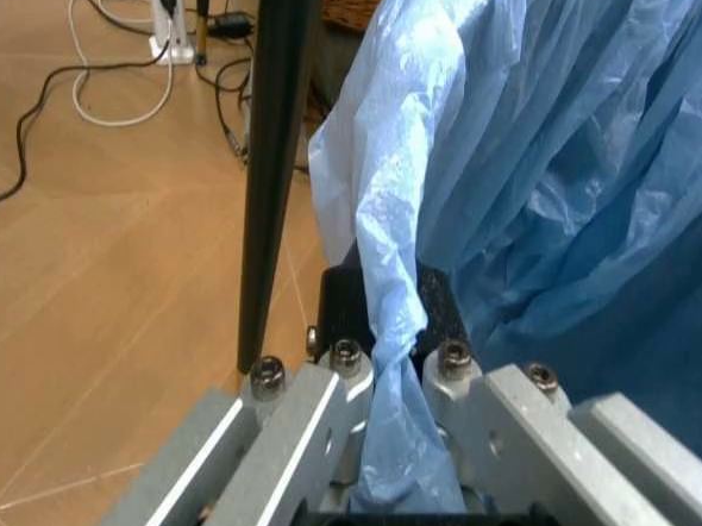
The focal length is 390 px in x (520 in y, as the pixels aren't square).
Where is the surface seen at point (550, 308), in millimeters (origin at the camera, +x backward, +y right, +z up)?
(-195, 101, -17)

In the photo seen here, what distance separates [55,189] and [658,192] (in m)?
0.822

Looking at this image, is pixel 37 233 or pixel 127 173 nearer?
pixel 37 233

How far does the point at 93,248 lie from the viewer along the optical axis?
0.617 m

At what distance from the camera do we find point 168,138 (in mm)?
790

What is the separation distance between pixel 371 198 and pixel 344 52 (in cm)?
90.6

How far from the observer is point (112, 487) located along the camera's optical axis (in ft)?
1.482

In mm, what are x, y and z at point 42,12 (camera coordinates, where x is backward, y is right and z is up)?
(-943, -773, 470)

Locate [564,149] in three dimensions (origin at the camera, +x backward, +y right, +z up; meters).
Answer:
(-0.167, 0.093, 0.037)

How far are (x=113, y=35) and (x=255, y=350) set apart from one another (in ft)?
2.873

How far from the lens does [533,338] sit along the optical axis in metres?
0.202

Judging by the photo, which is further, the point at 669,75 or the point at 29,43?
the point at 29,43

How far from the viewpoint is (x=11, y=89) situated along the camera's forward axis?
771mm

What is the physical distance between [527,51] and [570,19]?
0.052ft

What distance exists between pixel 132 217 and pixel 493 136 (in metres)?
0.672

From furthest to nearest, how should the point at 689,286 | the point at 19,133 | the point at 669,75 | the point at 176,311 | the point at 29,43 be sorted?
the point at 29,43
the point at 19,133
the point at 176,311
the point at 689,286
the point at 669,75

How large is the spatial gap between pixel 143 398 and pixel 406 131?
0.534m

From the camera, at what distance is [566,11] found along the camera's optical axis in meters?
0.135

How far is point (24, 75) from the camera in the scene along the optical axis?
2.632 feet

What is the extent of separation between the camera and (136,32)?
0.982m

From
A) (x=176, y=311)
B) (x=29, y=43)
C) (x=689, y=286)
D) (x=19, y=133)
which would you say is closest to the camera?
(x=689, y=286)

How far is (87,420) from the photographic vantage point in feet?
1.584
